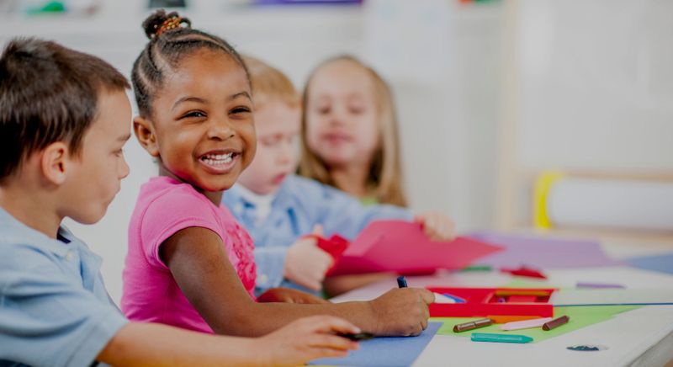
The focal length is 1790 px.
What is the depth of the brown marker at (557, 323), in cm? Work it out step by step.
Edges: (541, 328), (569, 317)
Physical span across the view ≈ 4.2 cm
Span in the image = √((569 - 541)² + (328 - 317)²) = 30 px
Distance = focal length × physical span / span in the image = 1790 × 4.2 / 30 = 250.6 cm
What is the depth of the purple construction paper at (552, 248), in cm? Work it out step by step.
Edges: (483, 257), (617, 263)
Physical span across the view ≈ 25.7 cm
Span in the image = √((617 - 483)² + (263 - 257)²) = 134 px
Distance = focal length × physical span / span in the image = 1790 × 25.7 / 134 = 343.3 cm
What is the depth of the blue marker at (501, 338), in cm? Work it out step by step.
Edges: (470, 336), (533, 340)
Physical span across the view ≈ 8.4 cm
Span in the image = √((533 - 470)² + (340 - 336)²) = 63 px
Distance = focal length × physical span / span in the image = 1790 × 8.4 / 63 = 238.7 cm
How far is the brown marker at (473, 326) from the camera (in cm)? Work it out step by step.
Edges: (452, 330), (494, 320)
Physical span across the view ≈ 5.9 cm
Span in the image = √((494 - 452)² + (330 - 320)²) = 43 px
Distance = focal length × physical span / span in the image = 1790 × 5.9 / 43 = 245.6 cm
